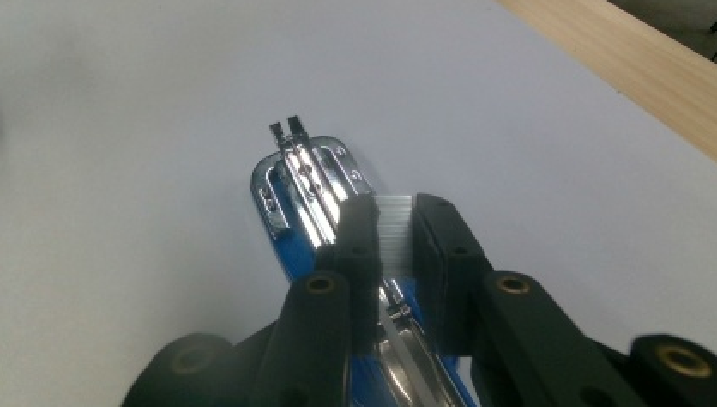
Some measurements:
- am i right that the staple strip at (391, 222) is further from camera than the point at (283, 193)
- no
- I want to know how far the point at (203, 117) is from the camera. Give it in centimeters.
- 23.7 cm
- The point at (91, 83) — depth in centimeters?
- 26.3 cm
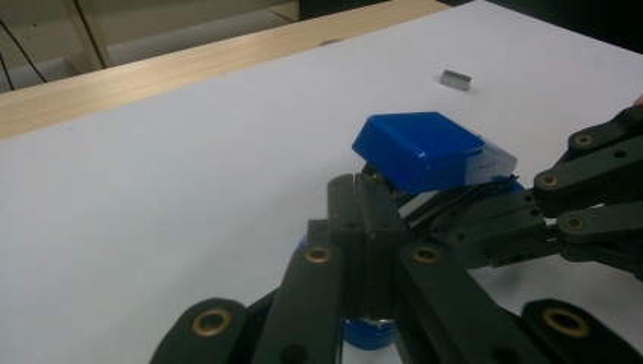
- am i right that the point at (460, 323) is further from camera than the blue top cover at (425, 149)
- no
- I want to know how far the point at (163, 288) is from the camera. Give it in centimeters.
- 14.1 cm
- The point at (190, 290) — depth in centimeters?
- 14.1 cm
